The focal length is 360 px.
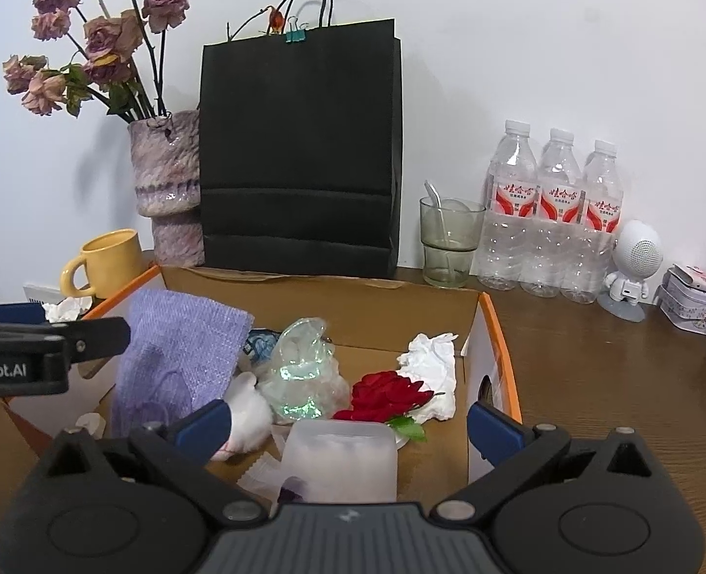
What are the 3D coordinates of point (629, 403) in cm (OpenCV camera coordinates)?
(26.8, 10.5, 26.3)

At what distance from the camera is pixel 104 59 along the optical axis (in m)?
0.297

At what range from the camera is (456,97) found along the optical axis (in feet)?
1.402

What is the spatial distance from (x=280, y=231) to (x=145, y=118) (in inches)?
10.48

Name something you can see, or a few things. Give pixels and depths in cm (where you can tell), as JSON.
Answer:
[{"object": "tin", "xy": [693, 302]}, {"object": "purple woven cloth", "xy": [178, 351], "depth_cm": 19.9}, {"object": "orange-edged cardboard box", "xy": [497, 337], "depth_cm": 23.7}, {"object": "white robot figurine", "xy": [636, 268], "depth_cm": 38.6}, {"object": "translucent plastic tub", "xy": [345, 464], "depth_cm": 17.6}, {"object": "glass", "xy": [450, 244]}]

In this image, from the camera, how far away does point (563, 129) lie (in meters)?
0.402

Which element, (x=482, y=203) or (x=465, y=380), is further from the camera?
(x=482, y=203)

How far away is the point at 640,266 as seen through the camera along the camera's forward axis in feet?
1.247

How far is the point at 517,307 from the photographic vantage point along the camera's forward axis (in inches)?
16.92

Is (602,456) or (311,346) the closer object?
(602,456)

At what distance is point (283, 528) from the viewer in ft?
0.157

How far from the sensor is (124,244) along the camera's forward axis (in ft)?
1.424

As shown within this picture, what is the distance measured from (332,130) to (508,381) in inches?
12.38

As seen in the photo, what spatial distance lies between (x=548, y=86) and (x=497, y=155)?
13.2 cm

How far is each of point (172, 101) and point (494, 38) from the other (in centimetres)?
51.2

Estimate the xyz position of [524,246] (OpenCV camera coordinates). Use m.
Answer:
(0.224, -0.056, 0.440)

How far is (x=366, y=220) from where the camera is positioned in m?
0.409

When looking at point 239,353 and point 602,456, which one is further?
point 239,353
